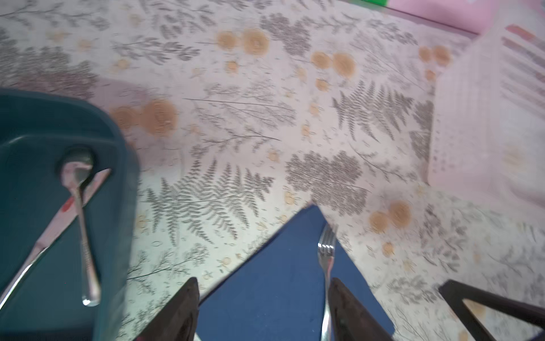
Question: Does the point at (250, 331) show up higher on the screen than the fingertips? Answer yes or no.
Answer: No

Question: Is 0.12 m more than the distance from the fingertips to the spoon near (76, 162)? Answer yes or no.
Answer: No

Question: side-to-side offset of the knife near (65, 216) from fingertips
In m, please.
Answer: Left 0.214 m

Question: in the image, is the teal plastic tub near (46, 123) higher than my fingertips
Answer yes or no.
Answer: Yes

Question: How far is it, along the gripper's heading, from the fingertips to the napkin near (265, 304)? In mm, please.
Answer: Approximately 83 mm

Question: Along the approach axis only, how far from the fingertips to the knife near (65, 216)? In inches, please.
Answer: Approximately 4.3 in

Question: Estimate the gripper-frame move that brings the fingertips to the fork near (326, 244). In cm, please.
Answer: Right 8.6 cm, down 10.2 cm, forward 13.1 cm

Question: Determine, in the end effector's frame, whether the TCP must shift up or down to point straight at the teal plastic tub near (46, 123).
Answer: Up

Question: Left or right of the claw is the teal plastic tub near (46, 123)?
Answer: Left

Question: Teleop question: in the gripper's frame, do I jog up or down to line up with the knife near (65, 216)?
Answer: Down

